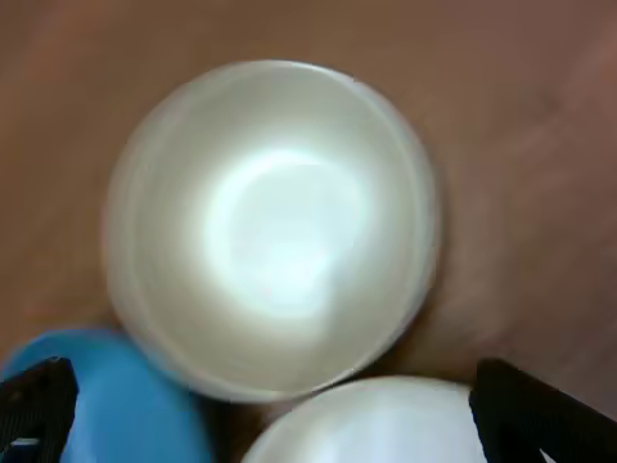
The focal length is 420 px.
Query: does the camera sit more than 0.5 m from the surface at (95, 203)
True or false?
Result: False
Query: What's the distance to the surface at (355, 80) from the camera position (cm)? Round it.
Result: 27
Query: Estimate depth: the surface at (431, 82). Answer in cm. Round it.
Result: 26
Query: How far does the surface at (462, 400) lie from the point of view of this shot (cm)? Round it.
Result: 23
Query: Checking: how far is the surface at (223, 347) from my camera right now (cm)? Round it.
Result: 27
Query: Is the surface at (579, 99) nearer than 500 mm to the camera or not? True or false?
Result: True
